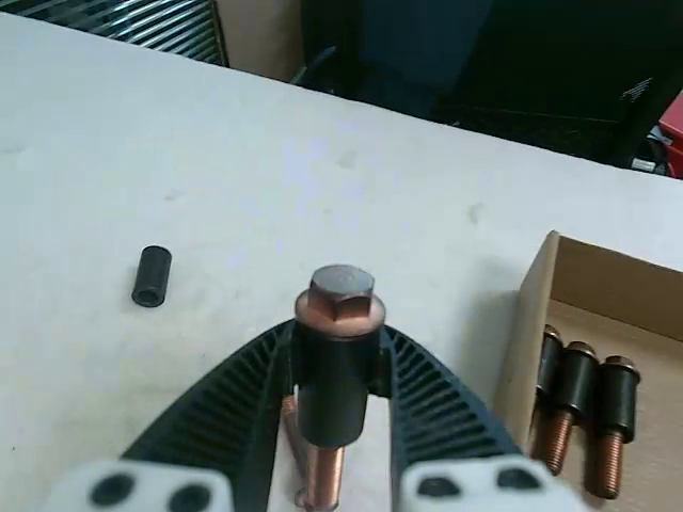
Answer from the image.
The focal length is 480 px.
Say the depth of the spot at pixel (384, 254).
Around 32.5 centimeters.
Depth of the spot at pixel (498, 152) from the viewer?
I'd say 43.0 centimeters.
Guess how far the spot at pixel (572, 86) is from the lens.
Looks like 58.4 centimeters.
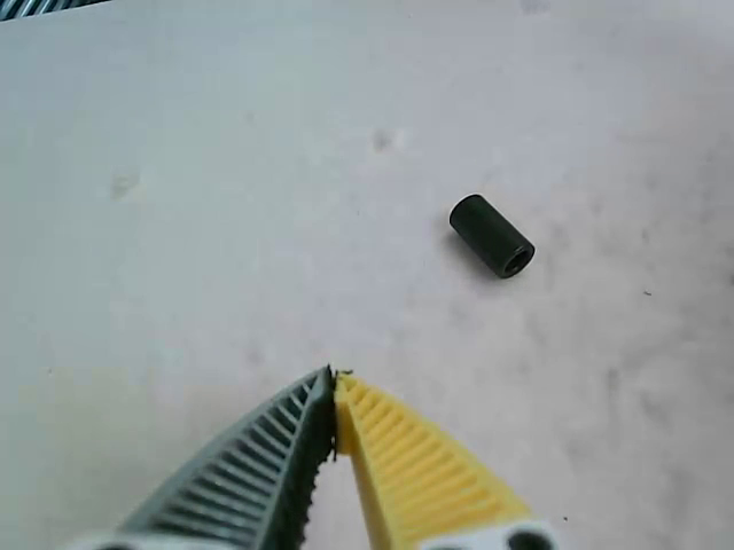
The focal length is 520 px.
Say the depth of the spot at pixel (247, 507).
Around 8.3 centimeters.
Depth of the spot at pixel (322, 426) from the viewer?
I'd say 11.4 centimeters.
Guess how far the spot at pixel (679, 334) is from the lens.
Looks like 18.4 centimeters.
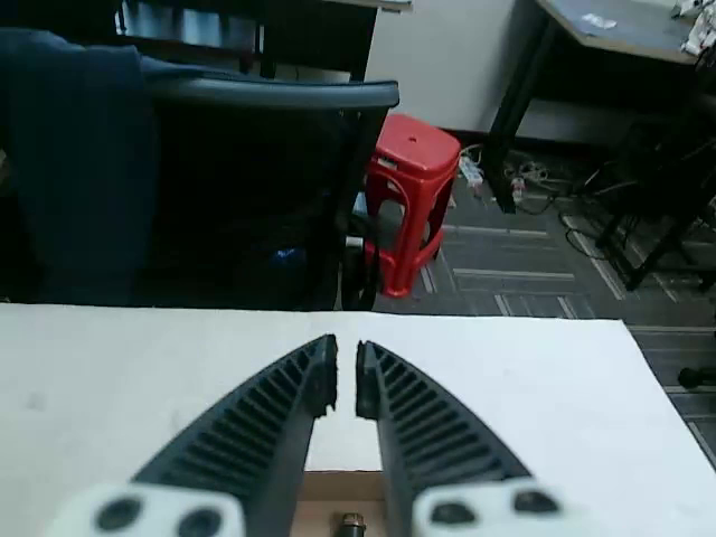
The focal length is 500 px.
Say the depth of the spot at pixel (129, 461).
Around 39.1 centimeters.
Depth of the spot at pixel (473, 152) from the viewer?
I'd say 232.0 centimeters.
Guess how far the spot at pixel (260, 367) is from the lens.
Looks like 47.0 centimeters.
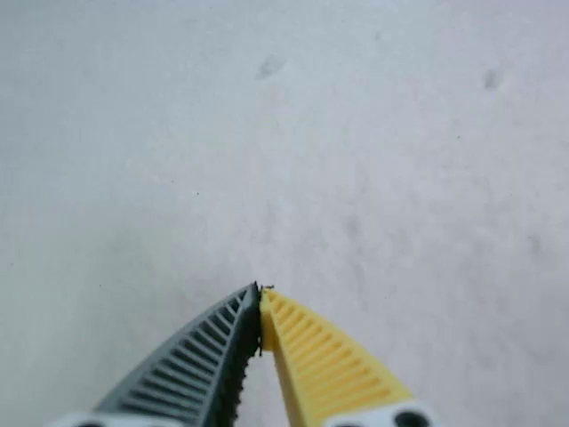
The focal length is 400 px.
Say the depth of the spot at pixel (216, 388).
Around 8.5 centimeters.
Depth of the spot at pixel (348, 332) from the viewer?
I'd say 17.3 centimeters.
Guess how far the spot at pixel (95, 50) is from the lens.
Looks like 31.0 centimeters.
